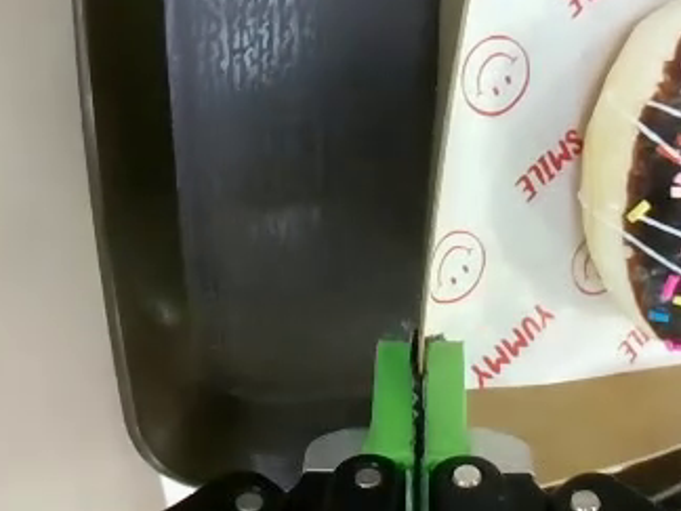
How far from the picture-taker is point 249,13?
38.9 cm

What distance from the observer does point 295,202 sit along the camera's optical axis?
1.427ft

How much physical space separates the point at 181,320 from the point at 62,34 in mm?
183

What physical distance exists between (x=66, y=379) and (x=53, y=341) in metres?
0.029

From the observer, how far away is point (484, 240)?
10.50 inches

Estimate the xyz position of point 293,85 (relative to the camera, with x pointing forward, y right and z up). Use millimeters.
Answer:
(407, -26, 93)

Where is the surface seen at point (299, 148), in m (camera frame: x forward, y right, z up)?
(0.423, -0.023, 0.060)

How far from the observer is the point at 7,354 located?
1.565 feet

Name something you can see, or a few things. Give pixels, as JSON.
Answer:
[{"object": "cardboard box", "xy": [547, 179]}]

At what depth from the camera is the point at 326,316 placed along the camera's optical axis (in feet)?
1.528

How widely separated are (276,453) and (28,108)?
26.4 centimetres

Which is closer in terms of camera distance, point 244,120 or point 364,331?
point 244,120

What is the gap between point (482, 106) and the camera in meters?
0.252

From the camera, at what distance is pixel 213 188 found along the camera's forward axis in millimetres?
425

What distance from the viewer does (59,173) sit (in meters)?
0.434

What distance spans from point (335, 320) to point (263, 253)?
6.3cm
